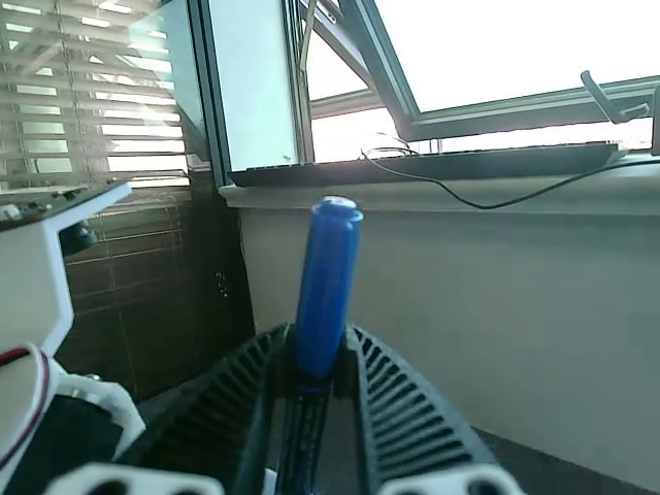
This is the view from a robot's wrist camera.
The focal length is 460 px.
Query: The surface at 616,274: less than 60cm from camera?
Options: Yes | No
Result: Yes
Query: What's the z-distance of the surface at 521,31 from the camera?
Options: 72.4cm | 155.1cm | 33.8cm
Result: 72.4cm
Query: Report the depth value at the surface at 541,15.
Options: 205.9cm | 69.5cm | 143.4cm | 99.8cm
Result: 69.5cm
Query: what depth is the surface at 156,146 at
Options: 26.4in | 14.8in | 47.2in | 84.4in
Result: 26.4in
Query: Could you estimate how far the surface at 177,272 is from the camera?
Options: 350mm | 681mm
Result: 681mm
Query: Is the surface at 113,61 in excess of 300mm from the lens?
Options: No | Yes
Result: Yes
